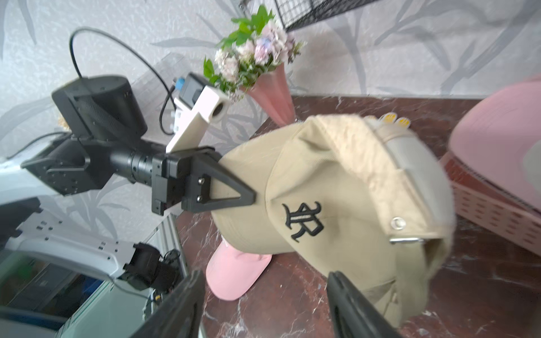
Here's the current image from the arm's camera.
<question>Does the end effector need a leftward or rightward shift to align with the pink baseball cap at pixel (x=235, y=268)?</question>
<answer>left</answer>
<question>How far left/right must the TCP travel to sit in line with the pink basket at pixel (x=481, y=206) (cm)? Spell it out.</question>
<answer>right: twenty-eight centimetres</answer>
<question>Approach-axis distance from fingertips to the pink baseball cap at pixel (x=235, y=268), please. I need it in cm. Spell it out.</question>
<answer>twenty-three centimetres</answer>
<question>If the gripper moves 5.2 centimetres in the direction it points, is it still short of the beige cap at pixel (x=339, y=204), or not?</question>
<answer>yes</answer>
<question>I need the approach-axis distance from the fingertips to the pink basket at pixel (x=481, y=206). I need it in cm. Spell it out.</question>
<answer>fourteen centimetres</answer>
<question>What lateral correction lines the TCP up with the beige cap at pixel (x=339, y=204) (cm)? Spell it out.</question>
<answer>right: seven centimetres</answer>
